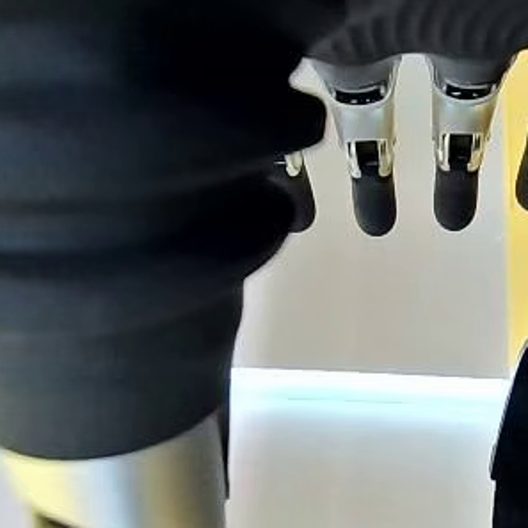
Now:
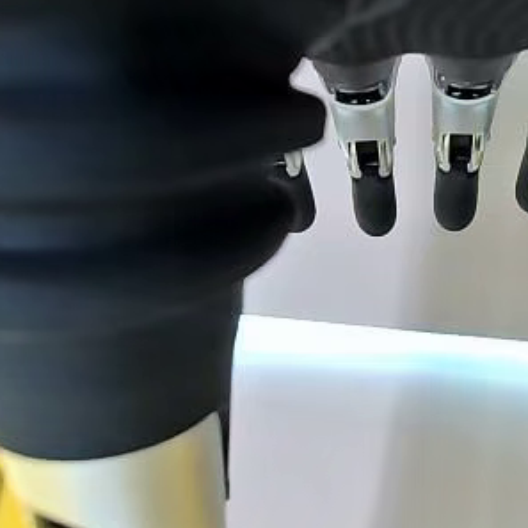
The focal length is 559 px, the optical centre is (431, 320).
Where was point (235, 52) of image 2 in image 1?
on the gripper
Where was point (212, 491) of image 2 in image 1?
on the gripper
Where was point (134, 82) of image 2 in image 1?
on the gripper
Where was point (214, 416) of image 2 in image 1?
on the gripper
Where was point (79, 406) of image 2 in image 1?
on the gripper
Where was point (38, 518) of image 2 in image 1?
on the gripper
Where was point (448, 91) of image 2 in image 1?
on the gripper
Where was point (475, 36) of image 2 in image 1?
on the gripper
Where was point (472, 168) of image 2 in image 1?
on the gripper
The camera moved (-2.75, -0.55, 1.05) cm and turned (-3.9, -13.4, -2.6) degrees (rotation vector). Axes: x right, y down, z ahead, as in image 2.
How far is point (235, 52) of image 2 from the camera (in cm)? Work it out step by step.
Match in image 1: it moves with the camera, so can't triangulate
Depth by eye ≈ 5.1 cm
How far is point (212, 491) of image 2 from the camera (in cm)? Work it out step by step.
Match in image 1: it moves with the camera, so can't triangulate
Depth by eye ≈ 7.7 cm
